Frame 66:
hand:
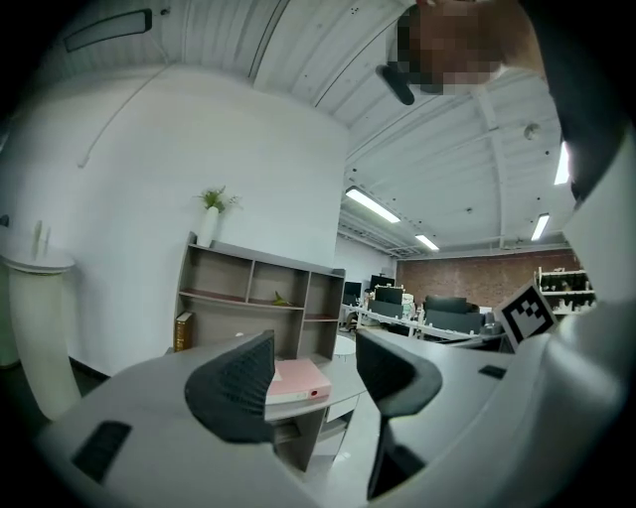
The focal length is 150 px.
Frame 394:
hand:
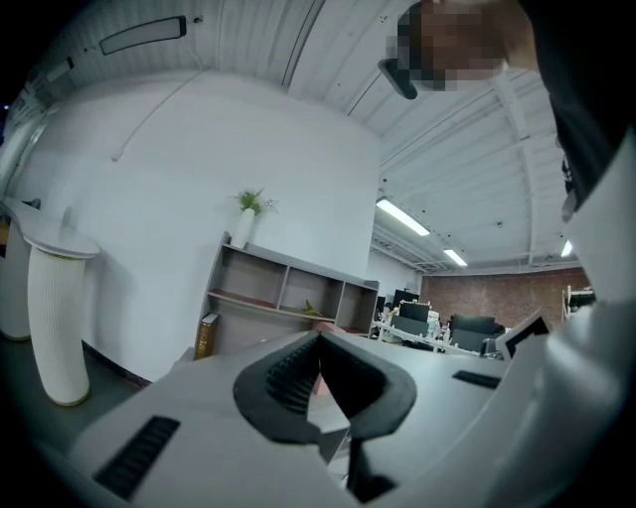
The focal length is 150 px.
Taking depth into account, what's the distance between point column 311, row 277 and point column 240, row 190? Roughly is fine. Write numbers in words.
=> Sixty-four centimetres
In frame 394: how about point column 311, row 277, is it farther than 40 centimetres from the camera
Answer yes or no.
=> Yes
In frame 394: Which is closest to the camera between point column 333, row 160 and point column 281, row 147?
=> Point column 281, row 147
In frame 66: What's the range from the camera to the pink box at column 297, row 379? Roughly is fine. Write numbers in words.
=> Fifty-two centimetres
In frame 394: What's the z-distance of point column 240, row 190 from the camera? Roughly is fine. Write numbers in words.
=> Seventy-four centimetres
